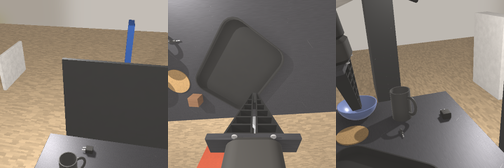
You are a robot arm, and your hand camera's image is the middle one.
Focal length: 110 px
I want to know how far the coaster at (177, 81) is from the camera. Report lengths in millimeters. Maybe 432 millimeters.
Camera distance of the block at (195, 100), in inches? That's 16.5 inches.
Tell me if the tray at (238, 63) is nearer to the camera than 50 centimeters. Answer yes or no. Yes
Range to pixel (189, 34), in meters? Its depth is about 0.366 meters.
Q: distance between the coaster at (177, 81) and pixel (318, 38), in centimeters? 53.8 centimeters
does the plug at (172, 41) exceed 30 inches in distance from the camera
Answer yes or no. No
